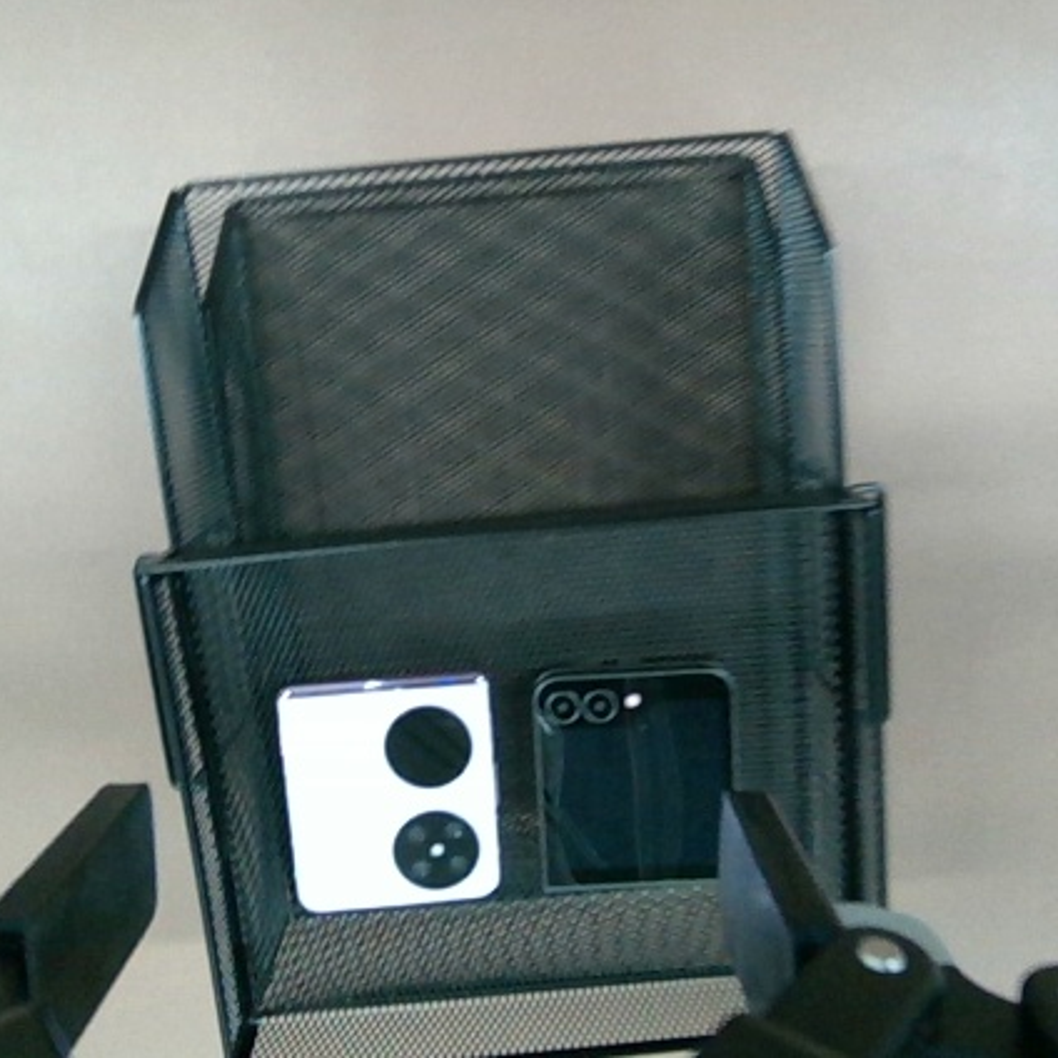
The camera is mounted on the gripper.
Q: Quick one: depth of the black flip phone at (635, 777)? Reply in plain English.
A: The depth is 34.4 centimeters.
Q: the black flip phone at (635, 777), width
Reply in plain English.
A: About 6.7 centimeters.
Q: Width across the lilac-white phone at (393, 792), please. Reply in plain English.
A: Best guess: 7.6 centimeters.
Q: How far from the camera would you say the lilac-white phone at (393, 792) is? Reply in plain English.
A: It's about 34.3 centimeters away.
